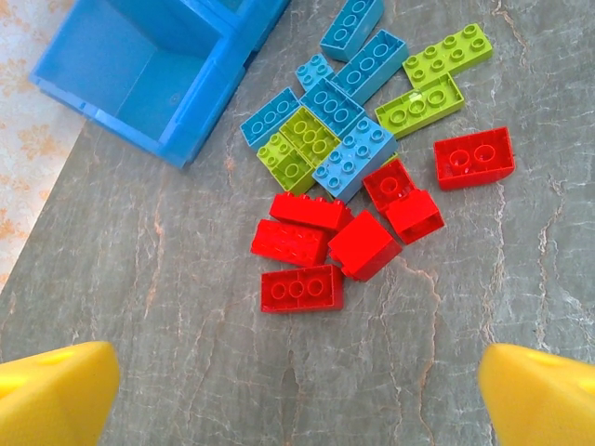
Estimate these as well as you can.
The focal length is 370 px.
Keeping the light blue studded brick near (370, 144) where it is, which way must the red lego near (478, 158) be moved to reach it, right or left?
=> Left
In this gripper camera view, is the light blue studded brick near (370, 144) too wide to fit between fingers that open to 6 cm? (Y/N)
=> N
